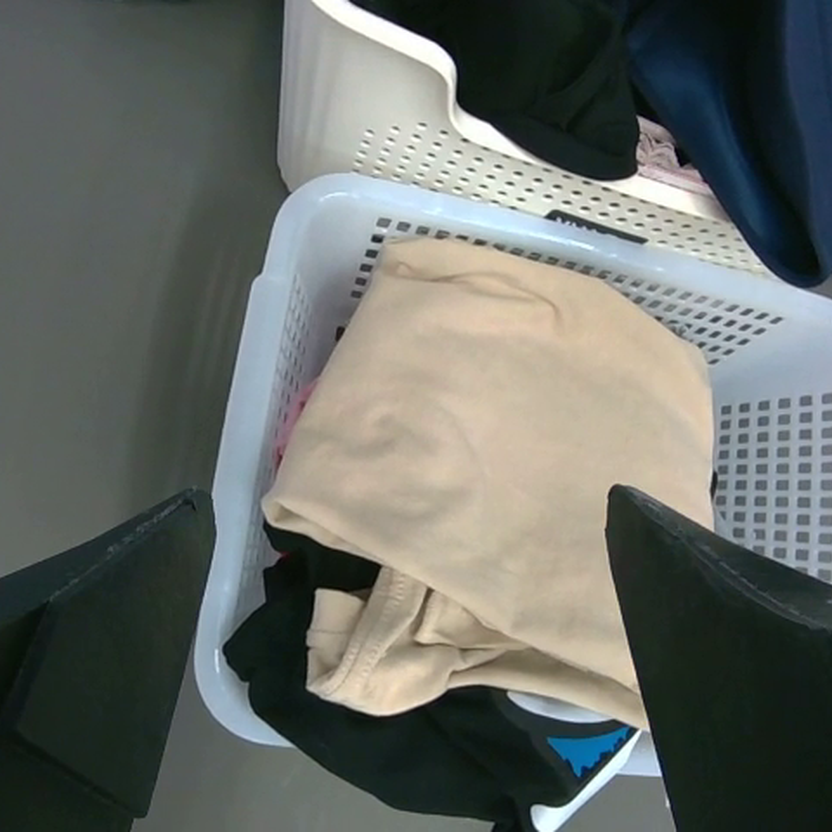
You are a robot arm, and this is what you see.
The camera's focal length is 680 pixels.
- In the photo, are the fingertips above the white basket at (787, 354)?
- No.
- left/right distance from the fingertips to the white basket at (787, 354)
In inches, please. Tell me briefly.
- Roughly 9.2 inches right for the white basket at (787, 354).
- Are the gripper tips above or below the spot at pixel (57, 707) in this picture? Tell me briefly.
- The gripper tips appear above the spot at pixel (57, 707) in the picture.
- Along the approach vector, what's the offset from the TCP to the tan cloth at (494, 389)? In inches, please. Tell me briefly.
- Around 5.8 inches forward.
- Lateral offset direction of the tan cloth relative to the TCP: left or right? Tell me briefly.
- I'd say right.
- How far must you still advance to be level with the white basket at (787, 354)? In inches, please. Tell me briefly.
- That'd be 8.5 inches.
